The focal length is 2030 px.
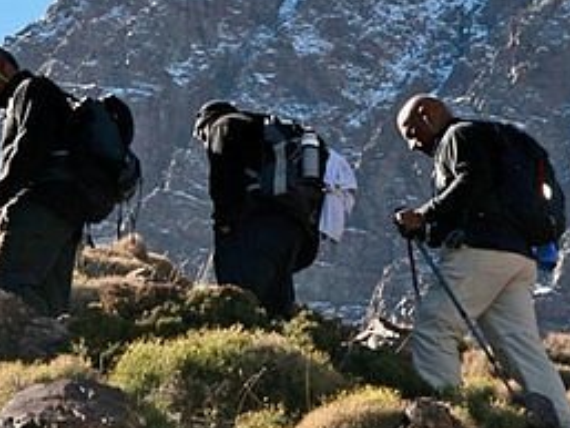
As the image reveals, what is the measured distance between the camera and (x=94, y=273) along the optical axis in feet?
67.0

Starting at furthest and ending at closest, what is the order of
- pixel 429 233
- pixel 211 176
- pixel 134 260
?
pixel 134 260 → pixel 211 176 → pixel 429 233

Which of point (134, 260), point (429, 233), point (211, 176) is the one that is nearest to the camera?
point (429, 233)

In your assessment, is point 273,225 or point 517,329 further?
point 273,225

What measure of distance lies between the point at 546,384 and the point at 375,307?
25.7ft

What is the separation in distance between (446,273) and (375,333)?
17.6ft

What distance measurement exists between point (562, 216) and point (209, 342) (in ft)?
8.42

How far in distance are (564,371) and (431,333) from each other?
5.19 m

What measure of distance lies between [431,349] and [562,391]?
1.07m

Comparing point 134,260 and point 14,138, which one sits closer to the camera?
point 14,138

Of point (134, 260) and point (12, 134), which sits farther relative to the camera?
point (134, 260)

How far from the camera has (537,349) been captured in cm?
1328

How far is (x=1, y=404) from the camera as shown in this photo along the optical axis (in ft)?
39.8

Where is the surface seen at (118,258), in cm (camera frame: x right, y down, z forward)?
(-179, 48, 2194)

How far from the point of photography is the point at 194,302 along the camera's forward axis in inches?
610

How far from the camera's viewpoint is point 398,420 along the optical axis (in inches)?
465

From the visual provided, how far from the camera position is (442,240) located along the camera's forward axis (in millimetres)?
13042

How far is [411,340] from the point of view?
14.3m

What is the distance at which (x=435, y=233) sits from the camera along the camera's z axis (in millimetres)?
13034

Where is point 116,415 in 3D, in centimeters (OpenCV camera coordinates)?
(-93, 112, 1132)

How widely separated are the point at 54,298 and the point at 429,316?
321 centimetres

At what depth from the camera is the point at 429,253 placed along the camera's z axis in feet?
45.4

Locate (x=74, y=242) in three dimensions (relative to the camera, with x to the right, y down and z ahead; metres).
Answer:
(-1.55, 0.21, 15.01)
